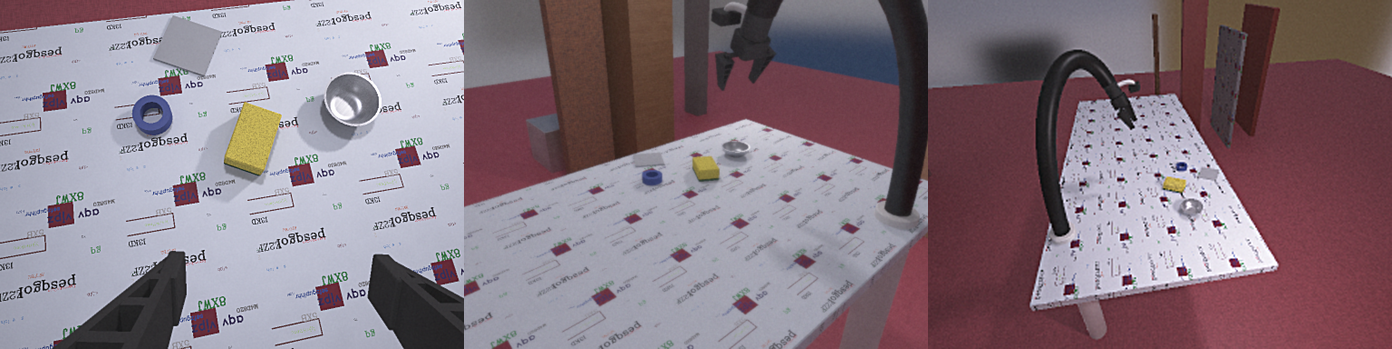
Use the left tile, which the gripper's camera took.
**Question:** What direction, left or right, puts the gripper in line with the tile seen at <187, 45>?
**Answer:** left

**Question:** What direction, left or right, puts the gripper in line with the roll of tape seen at <147, 105>?
**Answer:** left

**Question:** What direction, left or right, puts the gripper in line with the bowl seen at <351, 99>?
**Answer:** right

**Question:** How far away along the pointing direction is the roll of tape seen at <147, 105> from the gripper fingertips?
**Answer:** ~32.2 cm

**Question:** How far ahead of the fingertips is the bowl seen at <351, 99>, measured along the gripper's pointing direction?
**Answer:** ~36.2 cm

**Question:** How far are the gripper fingertips from the sponge seen at <252, 139>?
**Answer:** ~28.9 cm

